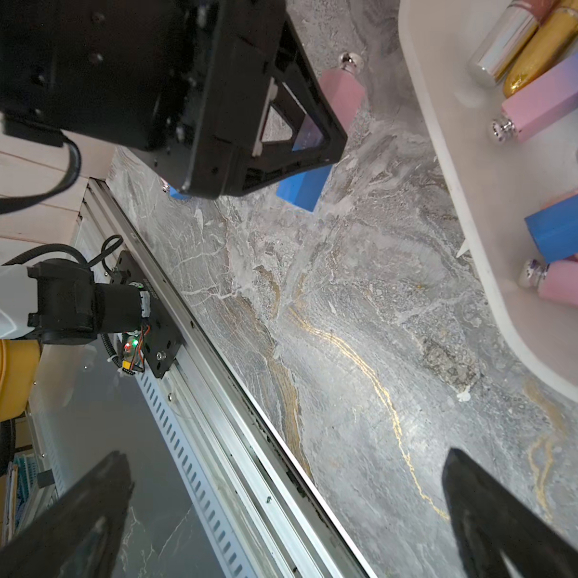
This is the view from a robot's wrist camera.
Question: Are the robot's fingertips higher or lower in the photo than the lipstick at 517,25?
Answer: Lower.

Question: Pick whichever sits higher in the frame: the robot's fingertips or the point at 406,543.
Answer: The robot's fingertips.

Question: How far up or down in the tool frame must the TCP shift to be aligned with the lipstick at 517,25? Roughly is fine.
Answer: 13 centimetres up.

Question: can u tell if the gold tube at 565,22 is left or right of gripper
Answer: Right.

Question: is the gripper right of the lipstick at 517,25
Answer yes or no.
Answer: No.

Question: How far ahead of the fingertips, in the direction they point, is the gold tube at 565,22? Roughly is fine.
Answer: 16 centimetres.

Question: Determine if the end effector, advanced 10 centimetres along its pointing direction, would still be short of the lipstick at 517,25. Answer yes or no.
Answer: Yes.

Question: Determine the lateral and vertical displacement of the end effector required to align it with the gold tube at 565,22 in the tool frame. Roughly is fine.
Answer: 15 centimetres right, then 13 centimetres up.

